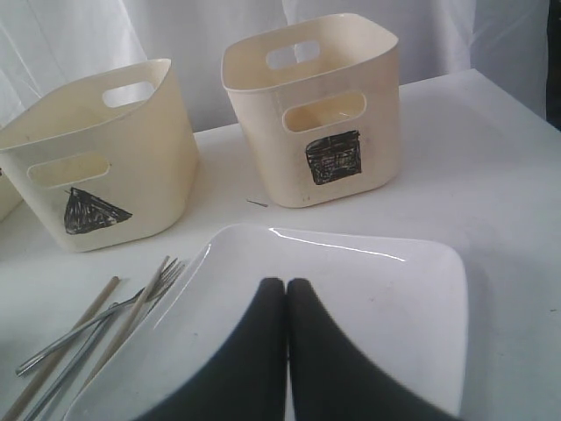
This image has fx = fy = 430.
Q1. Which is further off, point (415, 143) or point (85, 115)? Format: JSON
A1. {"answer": "point (85, 115)"}

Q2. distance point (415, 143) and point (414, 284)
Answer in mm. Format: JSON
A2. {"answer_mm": 219}

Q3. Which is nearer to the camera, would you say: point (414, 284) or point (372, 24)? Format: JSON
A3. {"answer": "point (414, 284)"}

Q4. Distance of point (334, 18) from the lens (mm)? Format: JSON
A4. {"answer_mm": 530}

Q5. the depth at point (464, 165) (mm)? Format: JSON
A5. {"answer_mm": 416}

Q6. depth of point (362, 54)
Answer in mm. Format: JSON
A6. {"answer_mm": 479}

